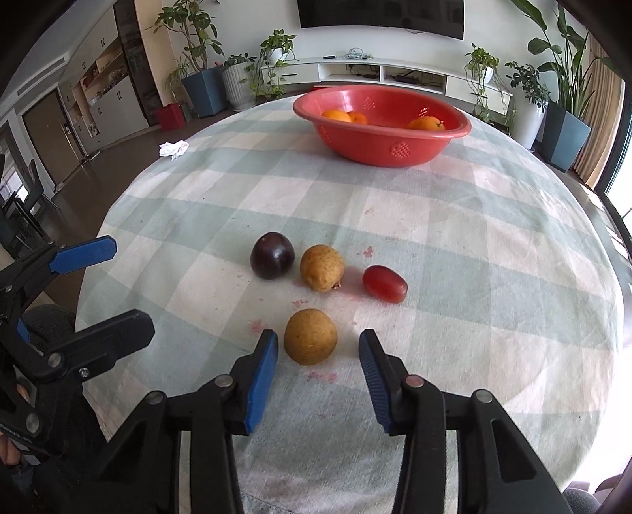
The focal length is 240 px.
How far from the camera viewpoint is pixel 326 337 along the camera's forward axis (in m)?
0.113

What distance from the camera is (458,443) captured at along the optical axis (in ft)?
0.185

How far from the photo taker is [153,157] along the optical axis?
163.5 cm

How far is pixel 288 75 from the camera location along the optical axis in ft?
4.908

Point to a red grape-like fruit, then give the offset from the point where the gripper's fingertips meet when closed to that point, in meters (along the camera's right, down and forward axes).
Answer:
(384, 283), offset (0.037, -0.031, 0.004)

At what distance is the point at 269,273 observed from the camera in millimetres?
148

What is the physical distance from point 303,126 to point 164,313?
30.3cm

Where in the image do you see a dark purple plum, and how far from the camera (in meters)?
(271, 255), 0.143 meters

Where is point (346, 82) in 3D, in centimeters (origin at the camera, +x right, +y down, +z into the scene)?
(25.3, -164.5, 158.1)

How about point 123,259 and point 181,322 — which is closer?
point 181,322

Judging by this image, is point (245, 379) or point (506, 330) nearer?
point (245, 379)

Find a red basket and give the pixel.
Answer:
(381, 123)

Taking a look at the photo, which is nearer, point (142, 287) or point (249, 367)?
point (249, 367)

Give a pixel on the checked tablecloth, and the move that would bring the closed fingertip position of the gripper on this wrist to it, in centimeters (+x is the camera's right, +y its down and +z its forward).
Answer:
(474, 222), offset (13.4, -8.1, 4.3)

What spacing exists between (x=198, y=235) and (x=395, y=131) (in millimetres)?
184

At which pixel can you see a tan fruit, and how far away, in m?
[322,267], 0.134 m

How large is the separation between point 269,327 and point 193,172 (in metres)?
0.234

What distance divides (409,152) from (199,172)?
0.238 meters

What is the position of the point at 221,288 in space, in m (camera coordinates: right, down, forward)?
(-0.066, 0.010, 0.158)

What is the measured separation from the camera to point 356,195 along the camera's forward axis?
0.657 feet

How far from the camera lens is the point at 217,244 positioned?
0.596 ft

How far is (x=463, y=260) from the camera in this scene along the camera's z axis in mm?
153
